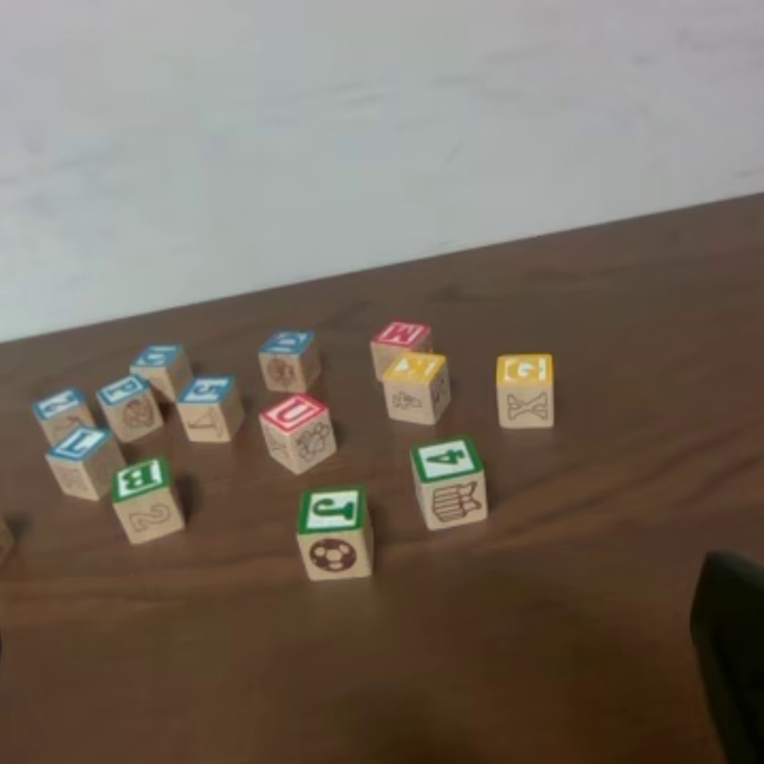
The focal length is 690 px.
| depth of the blue-lettered cube near [85, 457] | 0.393m |
| the blue-lettered cube near [85, 457] width (real) | 0.039m |
| the yellow-faced cube near [414, 378] - width | 0.038m |
